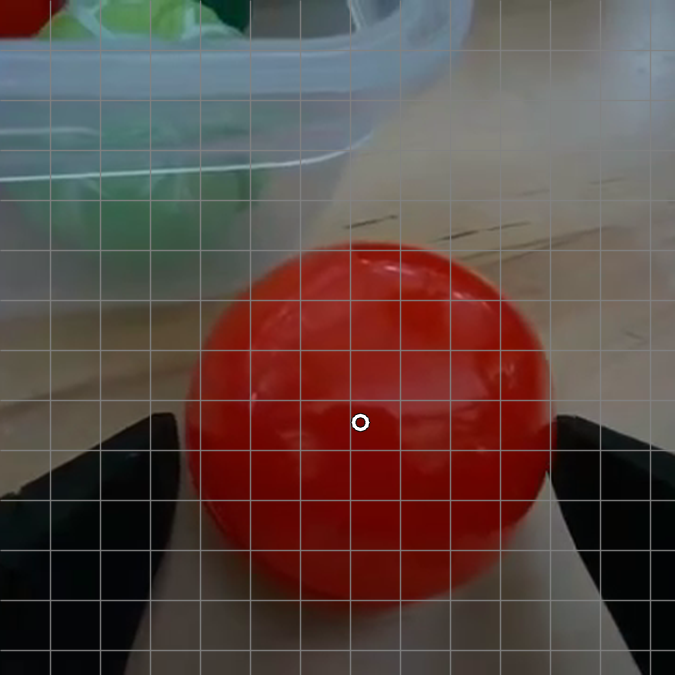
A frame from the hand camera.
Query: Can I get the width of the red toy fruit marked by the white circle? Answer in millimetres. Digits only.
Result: 54
